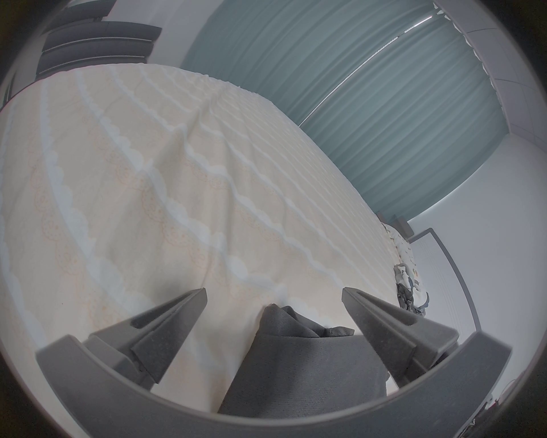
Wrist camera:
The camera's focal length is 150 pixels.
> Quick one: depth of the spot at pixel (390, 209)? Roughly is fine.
Roughly 59 in.
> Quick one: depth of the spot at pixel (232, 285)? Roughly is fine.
Roughly 5 in.
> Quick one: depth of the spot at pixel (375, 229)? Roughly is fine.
Roughly 31 in.
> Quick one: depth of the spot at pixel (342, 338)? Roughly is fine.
Roughly 4 in.
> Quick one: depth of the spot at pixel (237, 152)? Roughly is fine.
Roughly 9 in.
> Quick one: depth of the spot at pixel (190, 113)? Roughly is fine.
Roughly 8 in.
